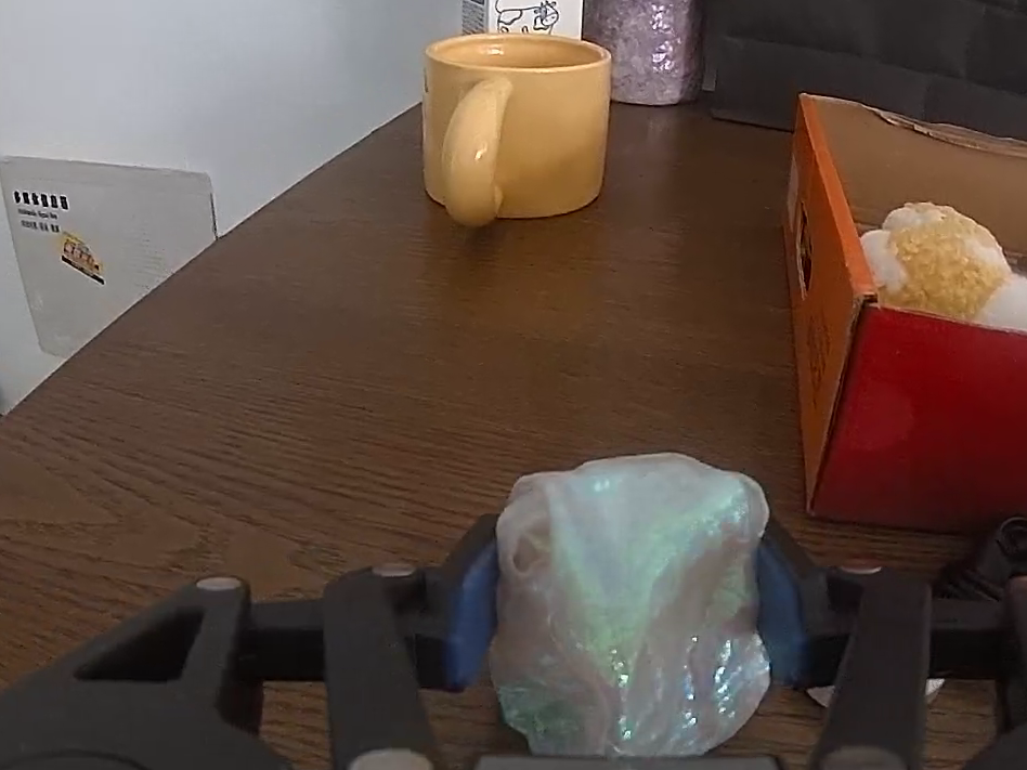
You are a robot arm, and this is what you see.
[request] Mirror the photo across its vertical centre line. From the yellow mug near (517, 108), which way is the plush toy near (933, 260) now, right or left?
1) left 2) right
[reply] 1)
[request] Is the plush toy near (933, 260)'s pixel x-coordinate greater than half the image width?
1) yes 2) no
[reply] 1)
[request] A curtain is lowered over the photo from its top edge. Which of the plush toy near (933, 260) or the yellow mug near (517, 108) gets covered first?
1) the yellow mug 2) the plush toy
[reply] 1)
